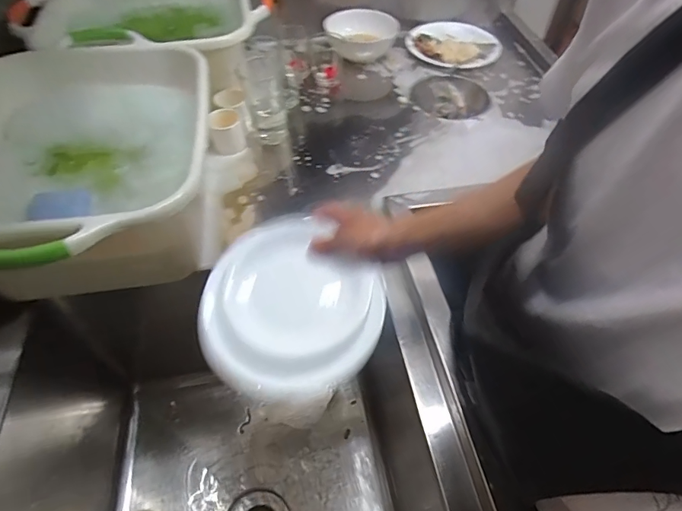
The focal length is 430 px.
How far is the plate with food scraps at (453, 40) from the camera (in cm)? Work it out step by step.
Edge pixels: (404, 40), (502, 50)
True span ≈ 24.5 cm
Apparent span = √((502 - 404)² + (50 - 40)²) = 99 px
Distance from the camera = focal length · true span / apparent span = 430 · 24.5 / 99 = 106.4 cm
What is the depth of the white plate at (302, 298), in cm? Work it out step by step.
Edge pixels: (198, 309), (386, 309)
True span ≈ 24.3 cm
Apparent span = 386 - 198 = 188 px
Distance from the camera = focal length · true span / apparent span = 430 · 24.3 / 188 = 55.6 cm
